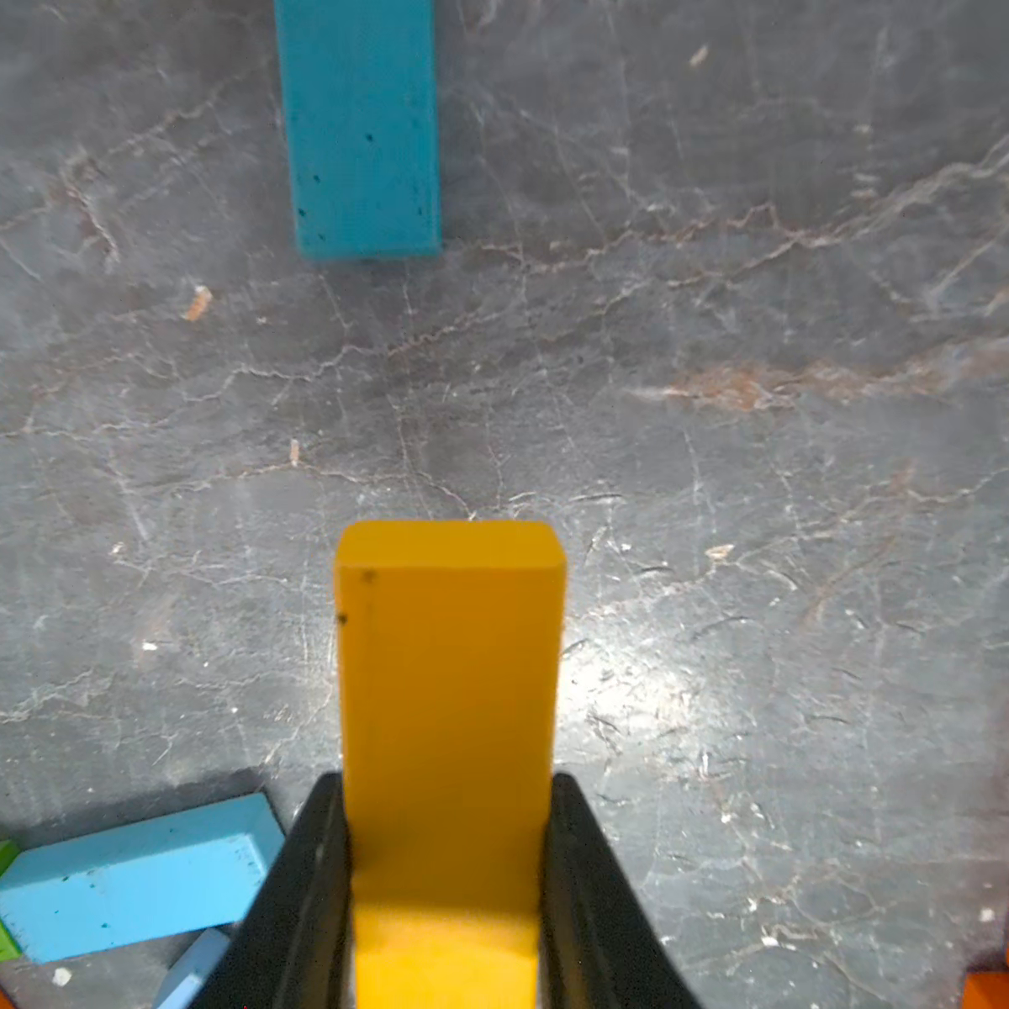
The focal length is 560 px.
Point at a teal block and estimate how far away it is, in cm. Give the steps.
Location: (361, 131)
Edges: (283, 131), (437, 125)
Span in the image = √((437 − 283)² + (131 − 125)²) = 154 px
Physical span ≈ 3.0 cm
Distance from the camera = focal length × physical span ÷ span in the image = 560 × 3.0 ÷ 154 = 10.9 cm
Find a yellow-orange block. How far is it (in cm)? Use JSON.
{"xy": [448, 664], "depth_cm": 7.0}
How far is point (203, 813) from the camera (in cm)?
16.9
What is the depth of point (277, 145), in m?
0.123
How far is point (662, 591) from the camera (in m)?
0.147
